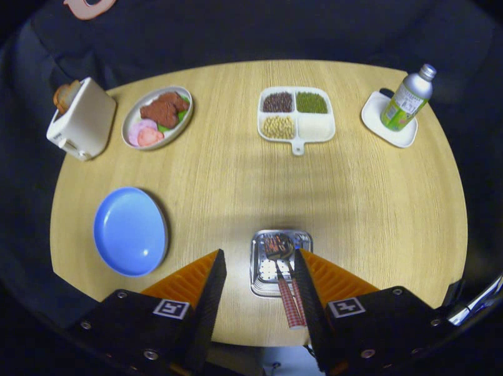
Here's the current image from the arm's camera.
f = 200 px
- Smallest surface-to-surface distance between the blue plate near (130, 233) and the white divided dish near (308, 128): 25.9 cm
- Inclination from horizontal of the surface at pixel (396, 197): 0°
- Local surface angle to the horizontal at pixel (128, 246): 6°
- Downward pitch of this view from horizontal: 70°
